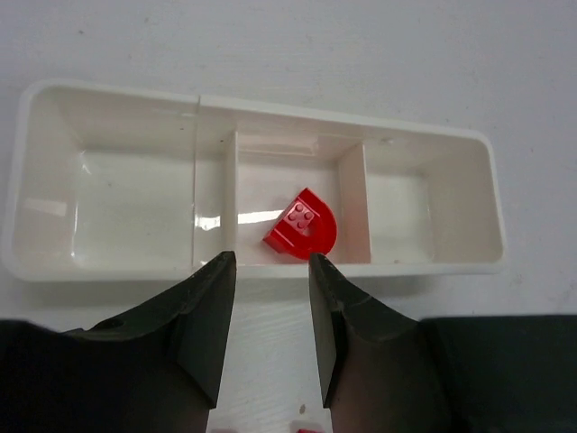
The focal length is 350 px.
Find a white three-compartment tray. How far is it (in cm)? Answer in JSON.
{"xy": [135, 184], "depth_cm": 22.9}
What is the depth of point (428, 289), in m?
0.280
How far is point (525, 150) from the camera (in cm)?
34.4
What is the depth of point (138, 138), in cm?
22.0
